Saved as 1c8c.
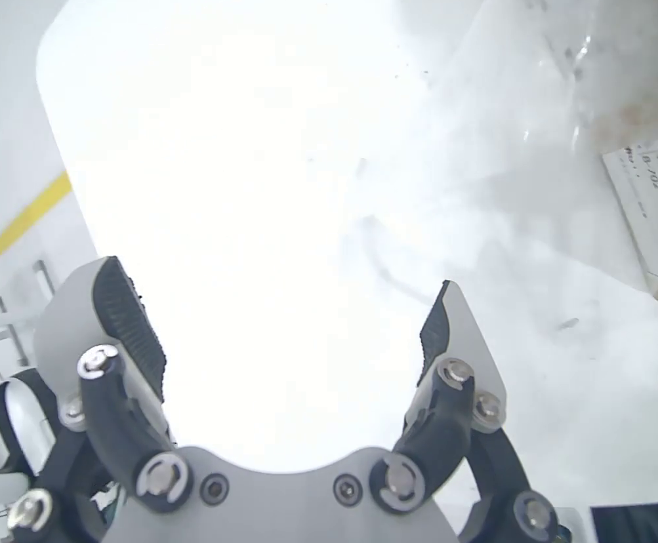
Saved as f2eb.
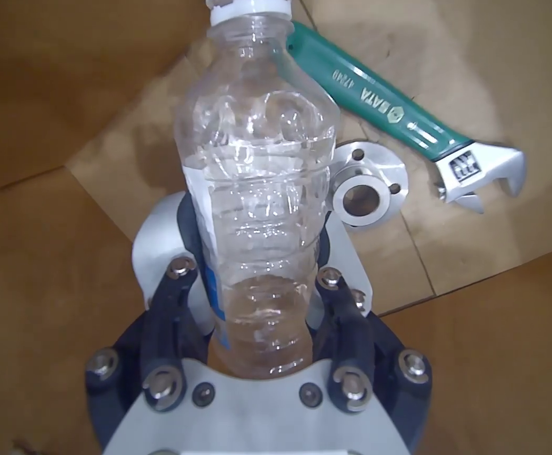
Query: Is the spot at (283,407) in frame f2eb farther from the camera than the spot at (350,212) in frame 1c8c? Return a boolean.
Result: False
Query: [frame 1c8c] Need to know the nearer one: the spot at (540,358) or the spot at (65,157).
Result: The spot at (540,358).
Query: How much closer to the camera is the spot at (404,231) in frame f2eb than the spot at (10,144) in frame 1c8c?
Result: 43.9 inches.
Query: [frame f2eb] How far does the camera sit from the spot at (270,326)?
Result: 4.5 inches.
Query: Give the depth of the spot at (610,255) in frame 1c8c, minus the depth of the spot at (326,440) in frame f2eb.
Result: 5.6 inches.
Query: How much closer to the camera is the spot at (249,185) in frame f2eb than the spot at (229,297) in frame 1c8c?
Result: 8.3 inches.
